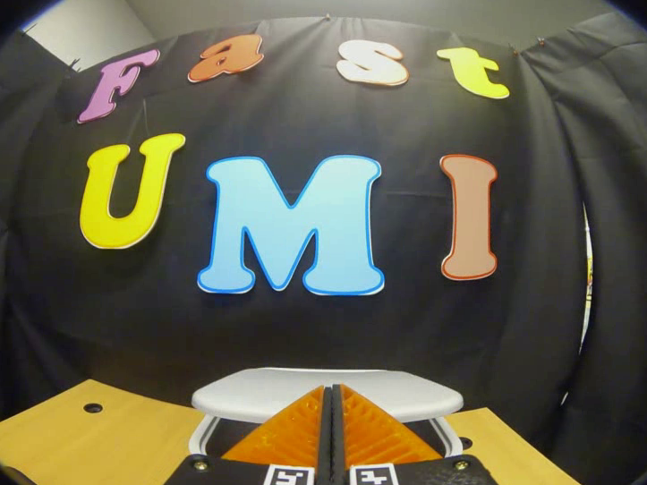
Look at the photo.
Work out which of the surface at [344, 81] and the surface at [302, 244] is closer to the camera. the surface at [302, 244]
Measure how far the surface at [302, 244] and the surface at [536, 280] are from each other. ~52.4 cm
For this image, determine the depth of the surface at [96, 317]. ~48.9 cm
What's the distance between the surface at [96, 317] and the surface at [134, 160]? ~42.1 cm
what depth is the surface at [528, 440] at ~43.9 cm
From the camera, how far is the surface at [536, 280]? ~50.6 cm
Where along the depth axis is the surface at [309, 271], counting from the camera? ~48.0 cm
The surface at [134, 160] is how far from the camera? ~52.7 cm
